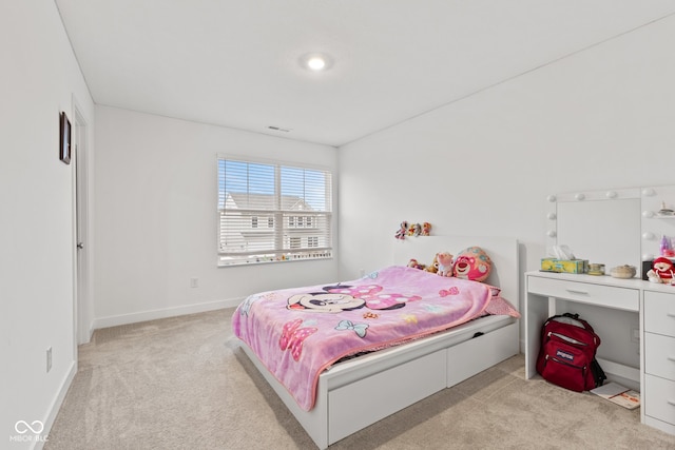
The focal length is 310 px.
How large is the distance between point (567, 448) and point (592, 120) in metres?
2.26

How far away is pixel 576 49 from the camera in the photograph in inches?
95.9

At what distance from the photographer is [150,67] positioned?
2715mm

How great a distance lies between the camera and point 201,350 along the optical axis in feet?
9.52

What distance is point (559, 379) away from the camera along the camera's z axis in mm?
2232

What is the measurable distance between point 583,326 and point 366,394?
1.80 meters

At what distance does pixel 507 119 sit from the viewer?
9.70 ft

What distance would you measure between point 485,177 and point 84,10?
3.47m

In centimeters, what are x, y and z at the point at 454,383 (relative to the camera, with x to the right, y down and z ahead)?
(84, 114, 223)

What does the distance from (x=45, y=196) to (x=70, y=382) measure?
1.40 m

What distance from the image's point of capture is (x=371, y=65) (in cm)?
267

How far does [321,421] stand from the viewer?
1.60 meters

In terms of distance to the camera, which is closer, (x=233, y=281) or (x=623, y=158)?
(x=623, y=158)

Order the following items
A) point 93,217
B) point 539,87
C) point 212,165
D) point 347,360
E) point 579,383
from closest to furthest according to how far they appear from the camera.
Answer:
point 347,360 → point 579,383 → point 539,87 → point 93,217 → point 212,165

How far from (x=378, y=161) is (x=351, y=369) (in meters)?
3.35

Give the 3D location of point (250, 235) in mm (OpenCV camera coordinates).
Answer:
(-1277, 155, 4562)

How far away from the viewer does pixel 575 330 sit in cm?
225

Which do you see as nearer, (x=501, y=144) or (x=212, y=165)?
(x=501, y=144)

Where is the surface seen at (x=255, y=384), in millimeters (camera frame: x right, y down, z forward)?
(-598, 1165, 2275)

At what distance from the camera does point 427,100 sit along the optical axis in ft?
11.2

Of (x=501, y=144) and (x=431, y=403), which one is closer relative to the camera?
(x=431, y=403)

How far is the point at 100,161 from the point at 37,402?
2.78m

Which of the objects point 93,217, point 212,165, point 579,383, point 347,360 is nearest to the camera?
point 347,360
